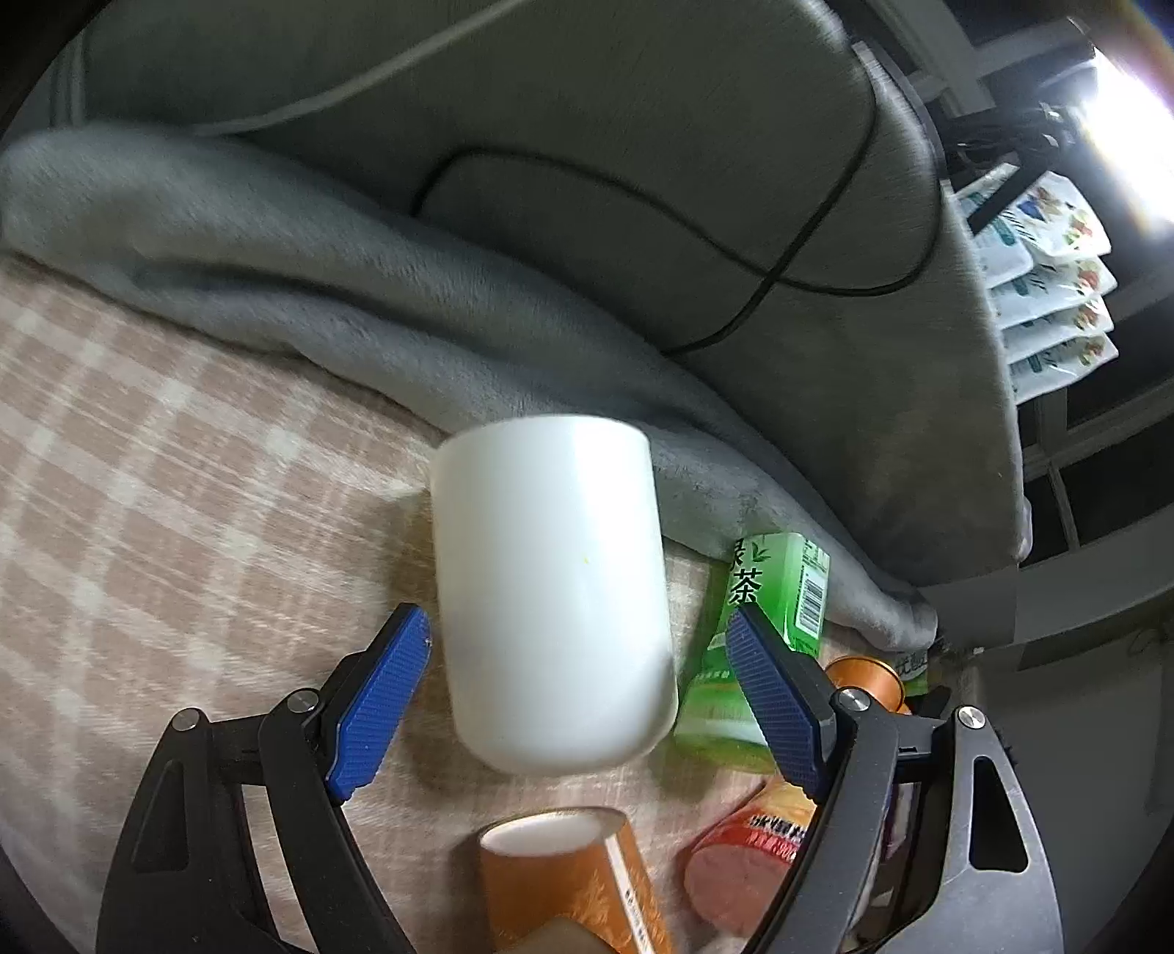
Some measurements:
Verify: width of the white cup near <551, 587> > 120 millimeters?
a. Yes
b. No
b
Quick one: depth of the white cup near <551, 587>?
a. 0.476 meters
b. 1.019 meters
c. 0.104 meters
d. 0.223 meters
c
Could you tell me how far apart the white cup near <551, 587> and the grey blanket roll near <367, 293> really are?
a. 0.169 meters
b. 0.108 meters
b
